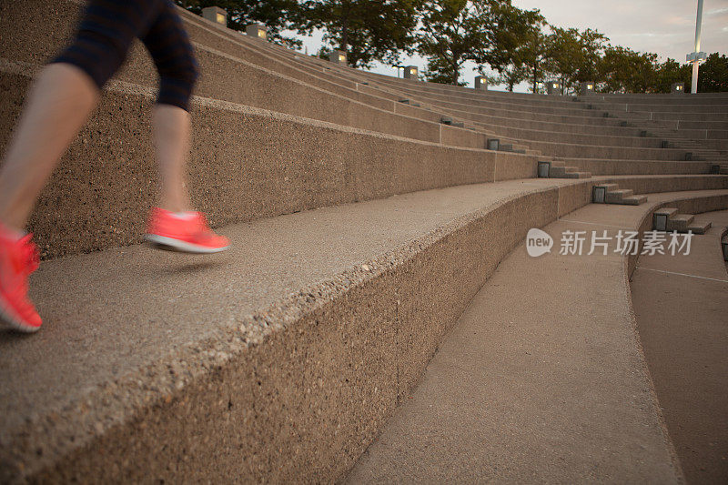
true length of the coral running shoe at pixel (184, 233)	0.3 metres
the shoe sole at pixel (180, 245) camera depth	1.6 metres
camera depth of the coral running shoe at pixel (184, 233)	1.6 metres
